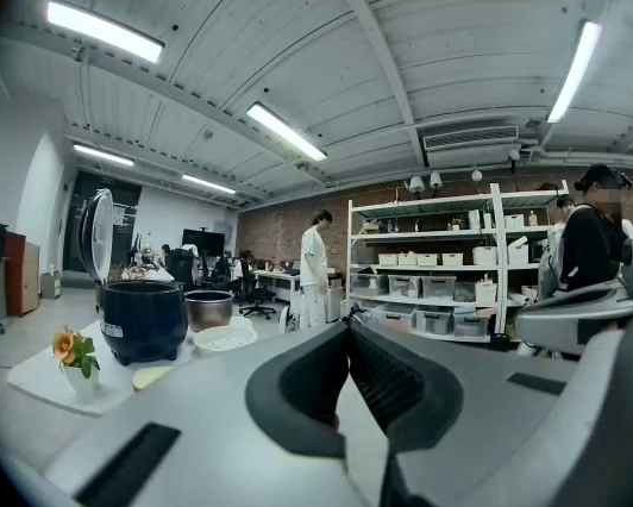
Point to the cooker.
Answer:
(144, 318)

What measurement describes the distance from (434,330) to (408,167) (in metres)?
2.734

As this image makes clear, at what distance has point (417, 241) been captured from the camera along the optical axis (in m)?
2.432

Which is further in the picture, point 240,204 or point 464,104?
point 240,204

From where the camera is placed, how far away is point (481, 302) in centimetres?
150.3

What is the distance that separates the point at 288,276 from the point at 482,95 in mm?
3975

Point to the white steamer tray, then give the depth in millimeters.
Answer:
(227,339), 661 millimeters

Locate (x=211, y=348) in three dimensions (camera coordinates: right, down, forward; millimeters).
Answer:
(-378, 336, 576)

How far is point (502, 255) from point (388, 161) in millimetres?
2350

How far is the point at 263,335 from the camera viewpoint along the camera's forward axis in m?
2.419

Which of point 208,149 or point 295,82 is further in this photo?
point 208,149

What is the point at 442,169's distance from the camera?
2195 millimetres

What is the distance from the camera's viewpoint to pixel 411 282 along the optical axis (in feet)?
6.805

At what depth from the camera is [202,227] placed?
4.773 metres

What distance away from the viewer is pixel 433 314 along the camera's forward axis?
1834mm

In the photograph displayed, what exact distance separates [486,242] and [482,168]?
120.6 centimetres

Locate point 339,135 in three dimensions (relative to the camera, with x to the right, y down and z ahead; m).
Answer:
(0.294, -1.710, 2.254)

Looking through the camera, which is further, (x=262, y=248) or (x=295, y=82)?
(x=262, y=248)

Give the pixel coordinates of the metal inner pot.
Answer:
[207,311]

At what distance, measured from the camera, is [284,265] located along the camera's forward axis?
4.050 m
